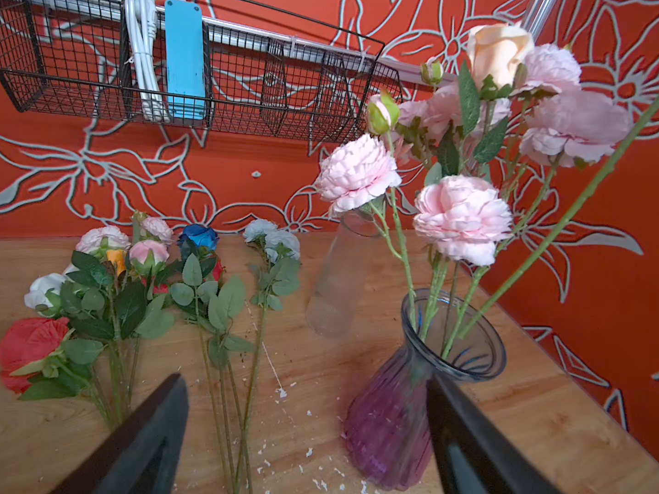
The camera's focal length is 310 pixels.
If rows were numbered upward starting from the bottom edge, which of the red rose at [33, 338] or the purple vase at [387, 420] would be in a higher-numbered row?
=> the red rose
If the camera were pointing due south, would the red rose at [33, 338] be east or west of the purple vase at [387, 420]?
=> east
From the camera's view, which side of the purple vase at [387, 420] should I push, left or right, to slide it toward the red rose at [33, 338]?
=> right
